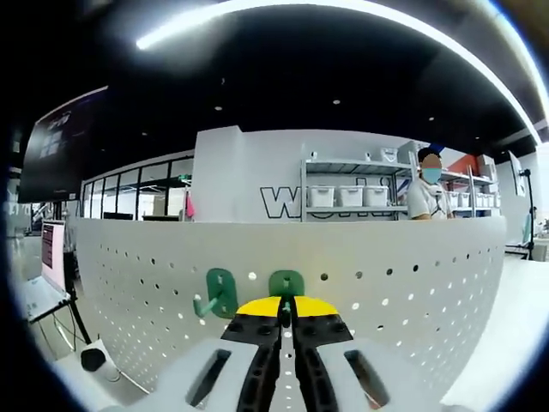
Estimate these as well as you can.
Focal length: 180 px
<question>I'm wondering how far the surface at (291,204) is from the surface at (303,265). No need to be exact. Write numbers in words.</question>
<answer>two hundred forty-eight centimetres</answer>
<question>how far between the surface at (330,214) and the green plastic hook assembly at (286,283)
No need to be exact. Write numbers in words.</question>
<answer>two hundred forty-one centimetres</answer>
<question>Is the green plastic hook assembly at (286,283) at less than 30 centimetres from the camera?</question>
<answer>yes</answer>
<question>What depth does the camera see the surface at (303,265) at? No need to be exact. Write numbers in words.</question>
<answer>twelve centimetres</answer>
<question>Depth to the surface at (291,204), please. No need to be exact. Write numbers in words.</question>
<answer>two hundred sixty centimetres</answer>
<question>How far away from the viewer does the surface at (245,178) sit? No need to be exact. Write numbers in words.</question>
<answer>two hundred sixty-three centimetres</answer>
